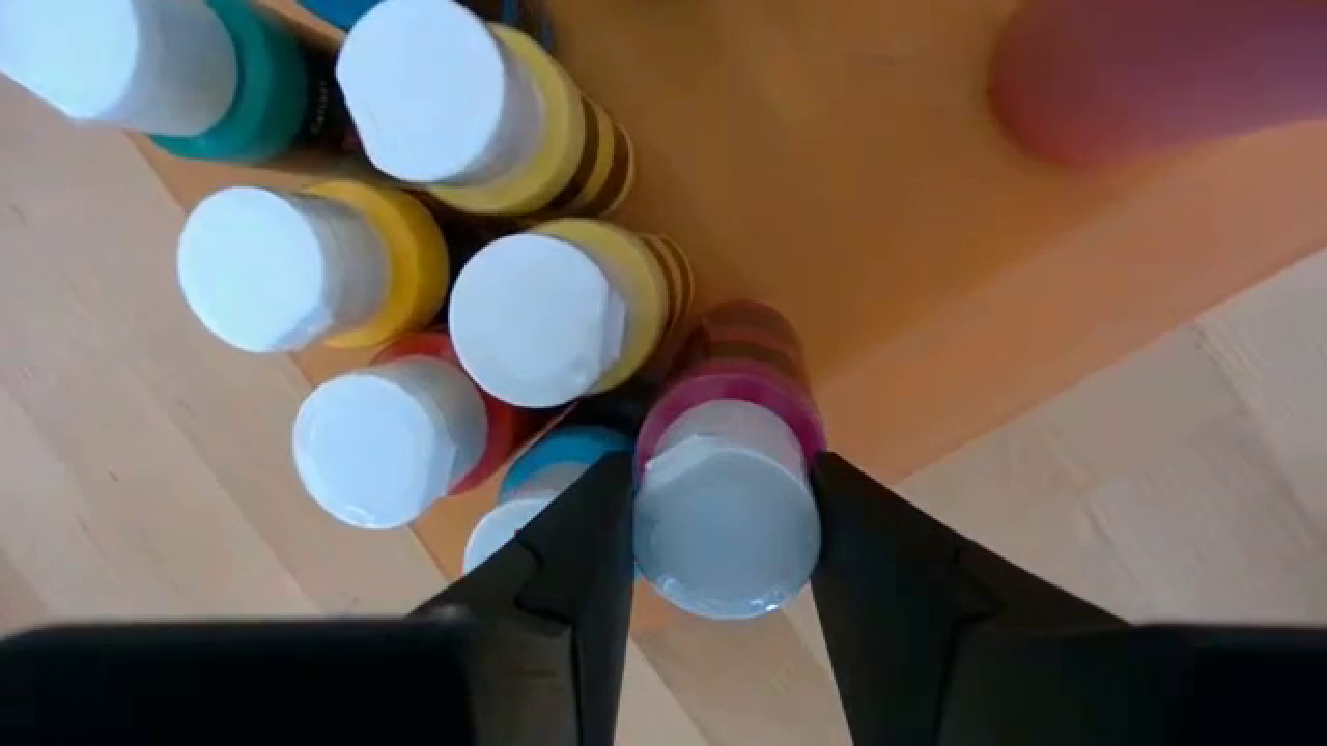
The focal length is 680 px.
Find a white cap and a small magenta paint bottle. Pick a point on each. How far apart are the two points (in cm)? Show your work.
White cap: at (388, 423), depth ≈ 10.9 cm
Small magenta paint bottle: at (730, 442), depth ≈ 9.1 cm
Offset in the image plane ≈ 5.4 cm
Depth offset = 10.9 - 9.1 = 1.8 cm
Straight-line distance = √(offset in the image plane² + depth offset²) = √(5.4² + 1.8²) = 5.7 cm
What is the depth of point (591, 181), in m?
0.149
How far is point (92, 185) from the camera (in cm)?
22.0
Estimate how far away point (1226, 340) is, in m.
0.183
